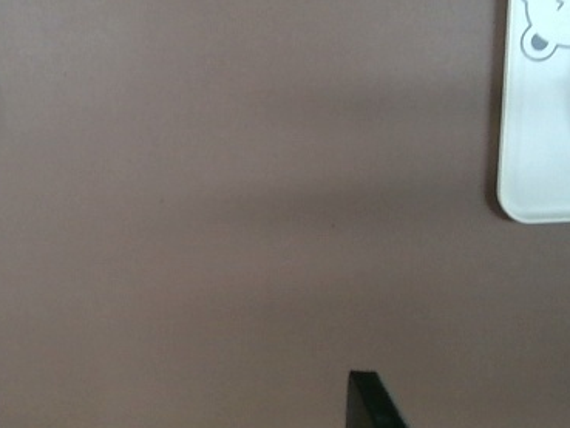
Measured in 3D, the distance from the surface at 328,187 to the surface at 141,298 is 21.2 cm.
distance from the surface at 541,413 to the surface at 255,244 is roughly 35.6 cm
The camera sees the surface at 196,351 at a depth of 60.3 cm.
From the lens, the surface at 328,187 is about 58.5 cm away.
